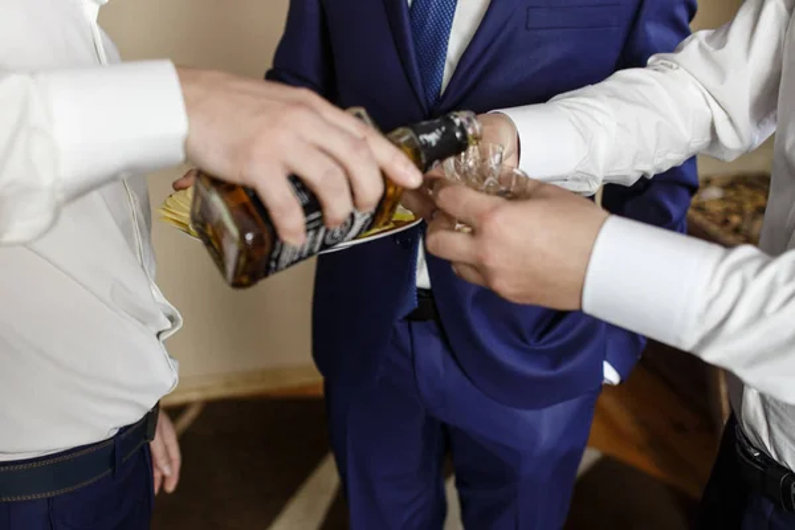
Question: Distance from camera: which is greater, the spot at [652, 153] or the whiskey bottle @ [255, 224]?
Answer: The spot at [652, 153] is more distant.

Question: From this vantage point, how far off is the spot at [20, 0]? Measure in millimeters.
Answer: About 985 mm.

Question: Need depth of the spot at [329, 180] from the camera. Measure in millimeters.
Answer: The camera is 874 mm from the spot at [329, 180].

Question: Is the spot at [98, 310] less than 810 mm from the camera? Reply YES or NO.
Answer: NO

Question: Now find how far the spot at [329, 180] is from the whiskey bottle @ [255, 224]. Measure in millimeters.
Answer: It's about 71 mm.

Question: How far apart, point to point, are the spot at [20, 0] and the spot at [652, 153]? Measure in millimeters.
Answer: ~728 mm

